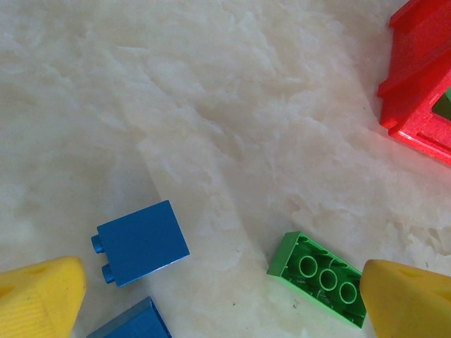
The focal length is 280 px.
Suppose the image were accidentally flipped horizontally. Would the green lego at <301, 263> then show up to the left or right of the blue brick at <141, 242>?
Left.

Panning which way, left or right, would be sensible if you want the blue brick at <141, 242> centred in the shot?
Left.

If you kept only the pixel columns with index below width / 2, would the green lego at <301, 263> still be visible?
No.

